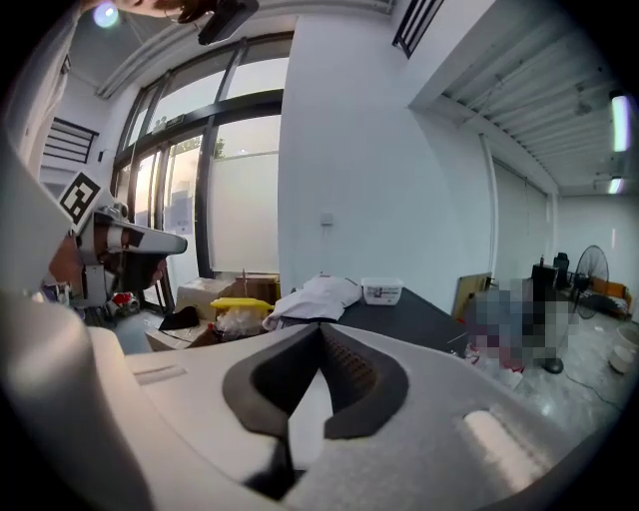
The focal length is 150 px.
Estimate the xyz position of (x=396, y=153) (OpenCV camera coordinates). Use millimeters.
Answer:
(632, -787, 1043)

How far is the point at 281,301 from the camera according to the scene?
0.577 m

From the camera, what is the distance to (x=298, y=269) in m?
1.125

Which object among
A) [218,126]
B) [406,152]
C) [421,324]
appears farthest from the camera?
[218,126]

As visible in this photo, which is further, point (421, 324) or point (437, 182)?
point (437, 182)

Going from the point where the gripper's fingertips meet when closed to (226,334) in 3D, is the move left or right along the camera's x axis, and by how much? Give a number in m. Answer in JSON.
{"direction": "left", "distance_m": 0.549}

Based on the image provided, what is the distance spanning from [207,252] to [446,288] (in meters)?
2.471

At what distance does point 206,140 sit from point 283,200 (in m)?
1.334

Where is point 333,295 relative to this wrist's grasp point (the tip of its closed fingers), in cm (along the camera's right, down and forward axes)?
(5.5, 10.7, 39.3)

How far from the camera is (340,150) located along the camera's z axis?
3.410 feet

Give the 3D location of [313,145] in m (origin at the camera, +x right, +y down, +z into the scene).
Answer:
(-0.053, -0.798, 1.031)

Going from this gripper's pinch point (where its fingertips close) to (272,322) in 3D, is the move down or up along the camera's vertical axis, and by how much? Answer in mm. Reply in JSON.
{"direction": "down", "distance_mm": 222}

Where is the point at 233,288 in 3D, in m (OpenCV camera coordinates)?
(-0.760, 0.351, 1.198)

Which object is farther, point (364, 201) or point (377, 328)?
point (364, 201)

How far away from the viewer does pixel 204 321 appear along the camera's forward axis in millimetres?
905

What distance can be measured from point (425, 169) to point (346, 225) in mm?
879

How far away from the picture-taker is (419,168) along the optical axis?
3.470 feet

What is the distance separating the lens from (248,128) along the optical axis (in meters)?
1.300

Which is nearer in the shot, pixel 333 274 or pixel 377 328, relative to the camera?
pixel 377 328

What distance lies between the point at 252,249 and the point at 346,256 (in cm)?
94.2

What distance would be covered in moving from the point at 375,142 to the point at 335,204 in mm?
630

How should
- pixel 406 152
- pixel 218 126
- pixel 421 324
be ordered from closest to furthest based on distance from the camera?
pixel 421 324 < pixel 406 152 < pixel 218 126

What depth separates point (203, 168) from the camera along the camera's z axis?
1.279 m

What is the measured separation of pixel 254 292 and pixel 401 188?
1.851 meters

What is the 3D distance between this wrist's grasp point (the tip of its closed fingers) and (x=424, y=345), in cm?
38.9

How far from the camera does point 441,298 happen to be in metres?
1.192

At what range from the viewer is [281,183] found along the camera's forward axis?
1.058m
